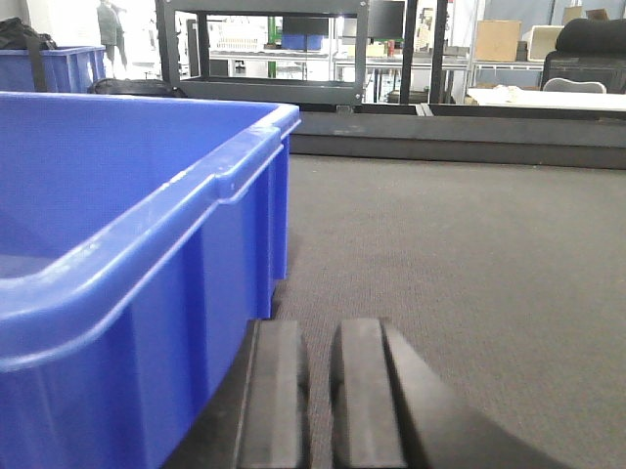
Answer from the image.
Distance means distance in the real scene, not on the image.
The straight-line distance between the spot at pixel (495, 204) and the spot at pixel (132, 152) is 20.6 inches.
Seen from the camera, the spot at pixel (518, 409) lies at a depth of 12.9 inches.
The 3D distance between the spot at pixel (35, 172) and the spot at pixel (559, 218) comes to 25.3 inches.
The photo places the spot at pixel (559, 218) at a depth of 26.5 inches.
